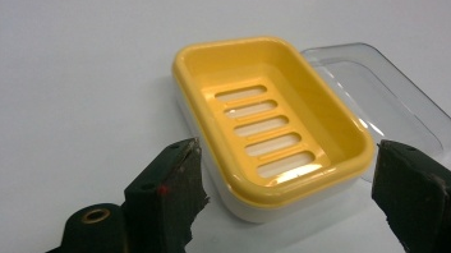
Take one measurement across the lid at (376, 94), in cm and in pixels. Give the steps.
Real span ≈ 15.6 cm
Opposite edges: (324, 46), (442, 156)
Span in the image = sqrt((442 - 324)^2 + (156 - 46)^2) = 161 px
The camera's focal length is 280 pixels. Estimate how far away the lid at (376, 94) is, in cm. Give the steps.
Distance = focal length * real span / span in the image = 280 * 15.6 / 161 = 27.1 cm
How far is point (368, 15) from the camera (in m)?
0.365
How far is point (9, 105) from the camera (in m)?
0.181
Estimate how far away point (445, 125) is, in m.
0.247
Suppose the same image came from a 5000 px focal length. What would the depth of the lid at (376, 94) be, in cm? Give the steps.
Distance = focal length * real span / span in the image = 5000 * 15.6 / 161 = 484.5 cm
